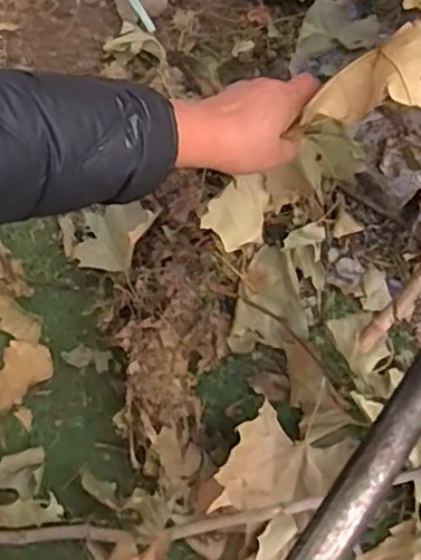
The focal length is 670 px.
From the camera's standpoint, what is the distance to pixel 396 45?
19.37 inches

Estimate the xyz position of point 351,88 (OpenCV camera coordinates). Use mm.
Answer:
(106, -145, 497)

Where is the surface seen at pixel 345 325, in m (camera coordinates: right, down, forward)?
(0.128, 0.041, 0.647)

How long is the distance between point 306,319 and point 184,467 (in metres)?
0.219

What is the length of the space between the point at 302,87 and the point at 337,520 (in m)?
0.345

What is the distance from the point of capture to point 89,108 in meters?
0.418

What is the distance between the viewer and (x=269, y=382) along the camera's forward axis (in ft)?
2.571

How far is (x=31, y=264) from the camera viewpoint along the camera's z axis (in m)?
0.819

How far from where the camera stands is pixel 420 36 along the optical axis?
486 millimetres

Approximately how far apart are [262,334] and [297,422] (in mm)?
106

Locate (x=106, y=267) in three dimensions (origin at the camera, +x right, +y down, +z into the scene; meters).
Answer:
(-0.120, -0.017, 0.775)

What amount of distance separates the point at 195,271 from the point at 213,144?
0.924 ft

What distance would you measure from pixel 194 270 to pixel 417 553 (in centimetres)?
36.1

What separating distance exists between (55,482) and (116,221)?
0.304m

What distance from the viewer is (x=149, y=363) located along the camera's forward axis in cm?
72.7

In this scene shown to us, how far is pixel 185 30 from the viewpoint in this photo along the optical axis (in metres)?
0.872

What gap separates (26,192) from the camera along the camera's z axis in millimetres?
414

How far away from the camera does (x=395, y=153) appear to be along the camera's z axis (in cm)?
78.5
